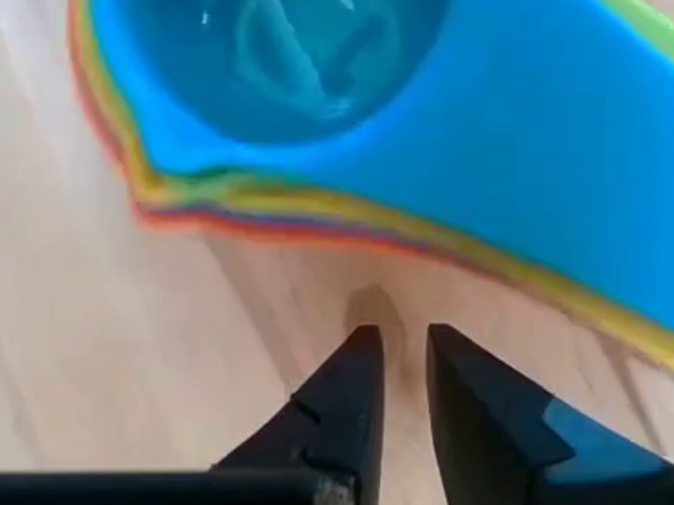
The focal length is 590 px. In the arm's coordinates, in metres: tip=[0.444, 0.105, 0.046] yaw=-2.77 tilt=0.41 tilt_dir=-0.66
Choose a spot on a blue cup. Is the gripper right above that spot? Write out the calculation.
Blue cup: pixel (305, 31)
Going straight down, the gripper lands at: (433, 318)
Error right in the image ≈ -0.019 m
Error up in the image ≈ 0.059 m
Image right, in the arm's axes = (cos(yaw), sin(yaw)) = (cos(-2.77), sin(-2.77)) = (-0.932, -0.363)
Image up, in the arm's axes = (-sin(yaw), cos(yaw)) = (0.363, -0.932)
Move = error right × image right + error up × image up = -0.019 × (-0.932, -0.363) + 0.059 × (0.363, -0.932) = (0.039, -0.048) m
Goal = tip + move = (0.444, 0.105) + (0.039, -0.048) = (0.483, 0.057) m
Distance to move = √(0.039² + (-0.048)²) = 0.062 m
Lined up (within 0.02 m)? 0.062 ≥ 0.02, so no
